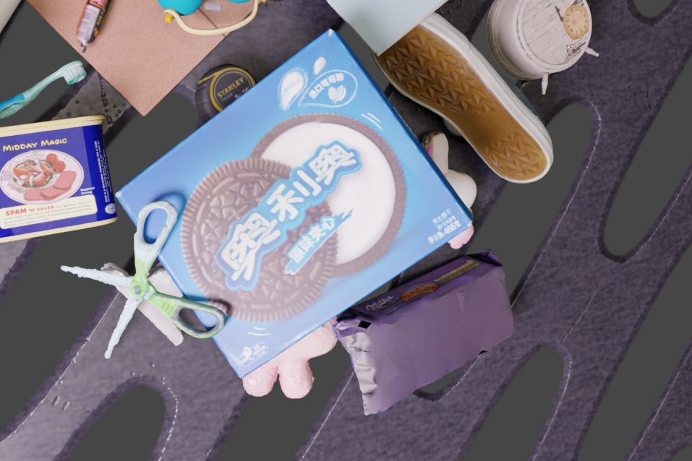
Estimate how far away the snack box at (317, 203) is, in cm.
56.8
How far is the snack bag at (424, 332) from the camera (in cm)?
66.0
